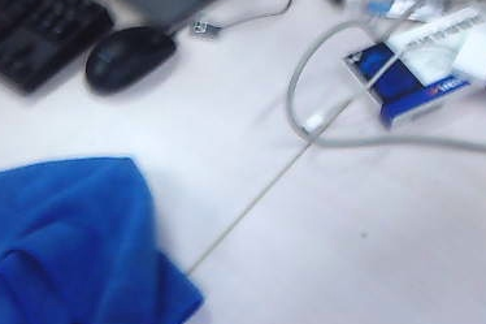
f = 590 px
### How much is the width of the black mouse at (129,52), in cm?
6.1 cm

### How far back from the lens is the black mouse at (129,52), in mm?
644 mm

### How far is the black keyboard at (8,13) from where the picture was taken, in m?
0.684 m

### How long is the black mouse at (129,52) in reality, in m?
0.099 m

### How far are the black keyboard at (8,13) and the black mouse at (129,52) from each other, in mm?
160 mm

